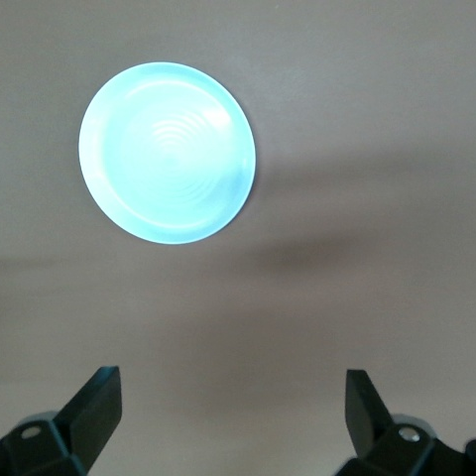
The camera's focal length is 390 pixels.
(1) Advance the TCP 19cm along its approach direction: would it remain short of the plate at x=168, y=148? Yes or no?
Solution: Yes.
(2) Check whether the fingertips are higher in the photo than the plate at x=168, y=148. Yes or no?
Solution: No.
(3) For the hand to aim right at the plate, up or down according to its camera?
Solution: up
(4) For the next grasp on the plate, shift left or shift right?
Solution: left
